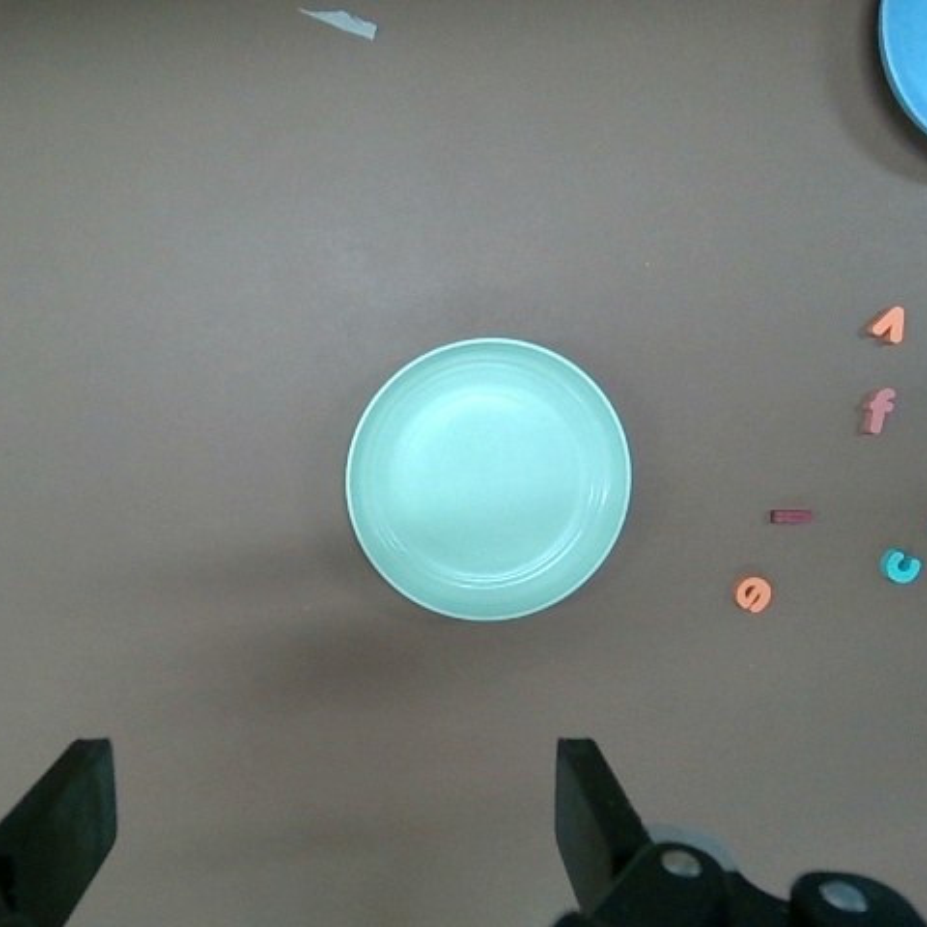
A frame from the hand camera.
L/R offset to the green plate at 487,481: right 0.083 meters
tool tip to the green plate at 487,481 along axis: 0.375 meters
